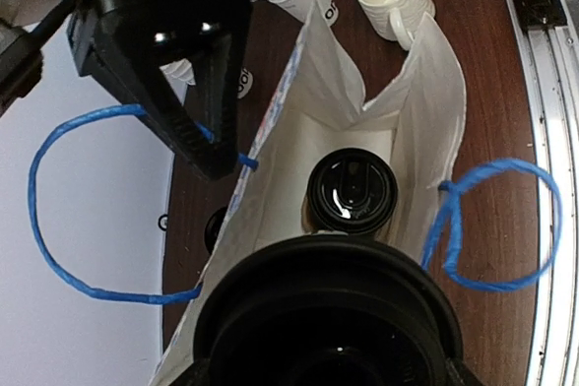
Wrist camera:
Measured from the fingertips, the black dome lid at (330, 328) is 0.025 meters away.
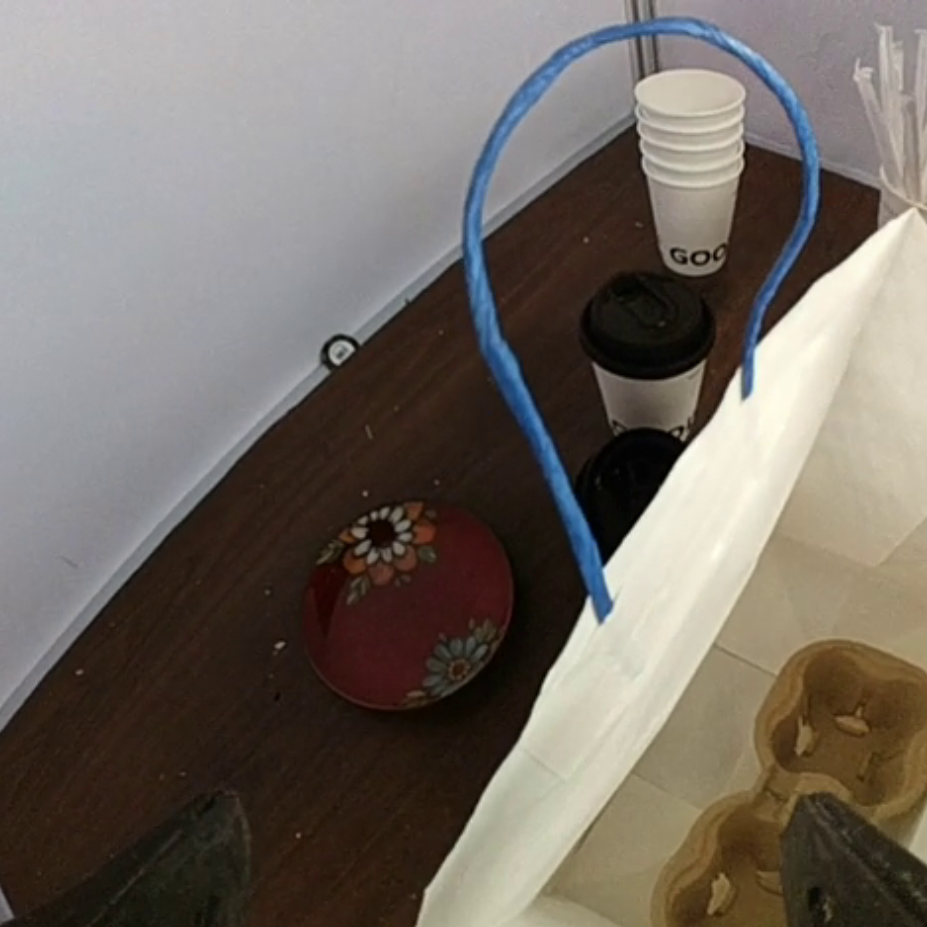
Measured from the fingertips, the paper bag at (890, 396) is 0.230 meters away.
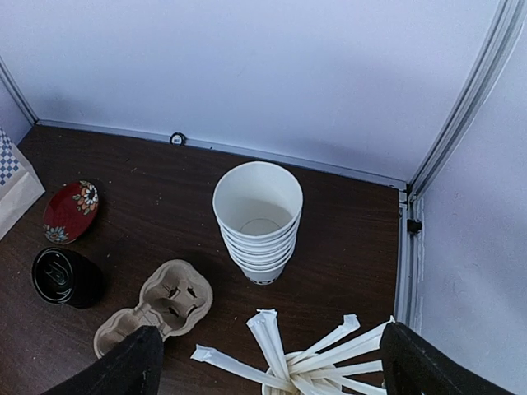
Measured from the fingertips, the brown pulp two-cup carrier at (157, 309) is 0.356 meters away.
